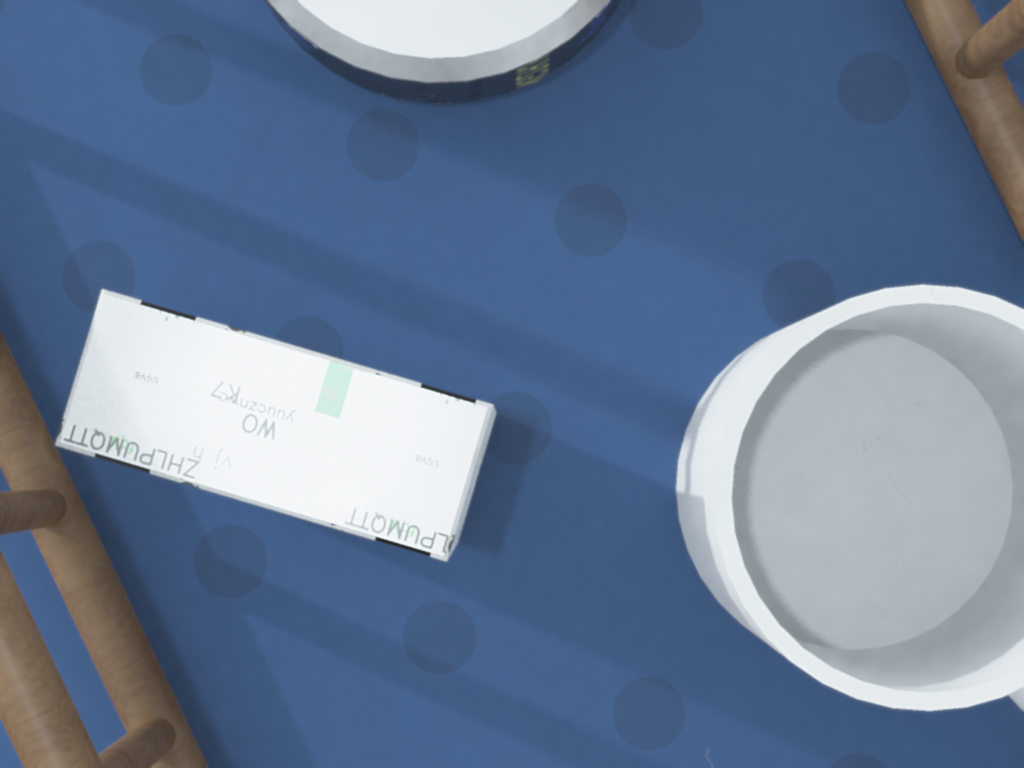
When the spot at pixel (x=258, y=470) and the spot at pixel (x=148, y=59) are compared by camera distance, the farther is the spot at pixel (x=148, y=59).
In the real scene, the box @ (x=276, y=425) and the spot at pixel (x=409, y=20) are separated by 93 millimetres, point to point.
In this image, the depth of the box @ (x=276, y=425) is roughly 375 millimetres.
